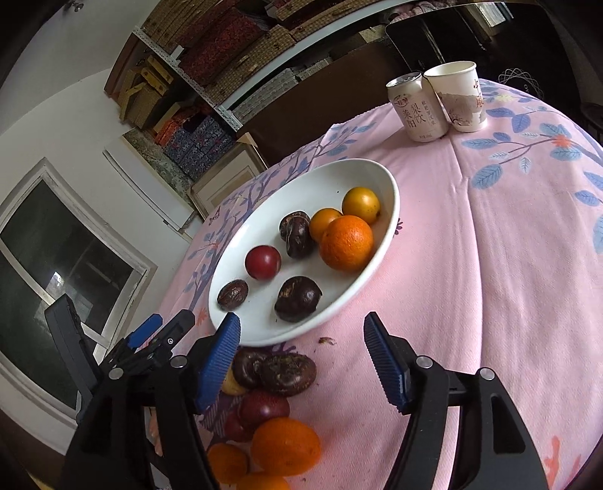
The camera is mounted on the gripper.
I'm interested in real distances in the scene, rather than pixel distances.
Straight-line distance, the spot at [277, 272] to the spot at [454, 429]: 0.226m.
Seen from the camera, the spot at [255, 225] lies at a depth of 0.350m.
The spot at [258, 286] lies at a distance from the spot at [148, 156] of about 1.587m.
